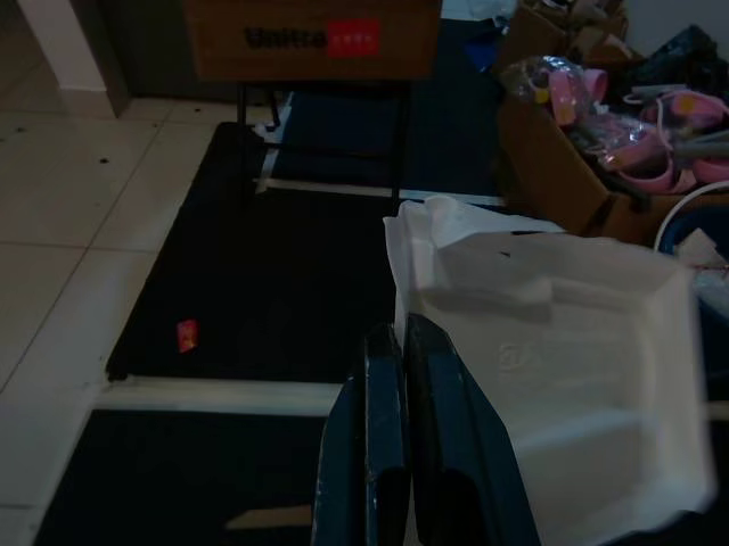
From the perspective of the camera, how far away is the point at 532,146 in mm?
991

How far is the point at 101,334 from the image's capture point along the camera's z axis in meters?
0.972

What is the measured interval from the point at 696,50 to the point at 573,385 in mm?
1180

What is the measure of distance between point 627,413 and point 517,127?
101.2cm

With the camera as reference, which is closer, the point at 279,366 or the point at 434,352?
the point at 434,352

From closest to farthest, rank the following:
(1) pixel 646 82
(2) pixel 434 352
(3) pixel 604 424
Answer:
(2) pixel 434 352 < (3) pixel 604 424 < (1) pixel 646 82

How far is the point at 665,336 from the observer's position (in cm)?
14.4

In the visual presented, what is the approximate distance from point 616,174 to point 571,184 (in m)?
0.078

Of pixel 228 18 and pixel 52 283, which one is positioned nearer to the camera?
pixel 228 18

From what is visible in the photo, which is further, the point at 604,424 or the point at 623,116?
the point at 623,116

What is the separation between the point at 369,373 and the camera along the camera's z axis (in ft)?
0.262

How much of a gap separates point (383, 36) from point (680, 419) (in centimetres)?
84.7

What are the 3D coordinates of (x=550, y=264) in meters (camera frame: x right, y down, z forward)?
(0.053, -0.001, 0.133)

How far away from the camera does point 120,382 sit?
0.889 metres

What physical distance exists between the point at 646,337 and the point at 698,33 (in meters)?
1.203

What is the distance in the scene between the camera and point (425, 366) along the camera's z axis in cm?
8.0

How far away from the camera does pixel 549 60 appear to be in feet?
3.295

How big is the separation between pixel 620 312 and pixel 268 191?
1.197 metres

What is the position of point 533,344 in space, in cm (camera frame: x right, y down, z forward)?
(4.9, 2.2, 13.4)

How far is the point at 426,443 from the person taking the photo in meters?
0.070

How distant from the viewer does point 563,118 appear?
36.62 inches

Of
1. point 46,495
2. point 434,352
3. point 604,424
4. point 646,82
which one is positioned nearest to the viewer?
point 434,352

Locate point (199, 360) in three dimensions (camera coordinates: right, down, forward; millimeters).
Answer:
(-328, 186, 927)
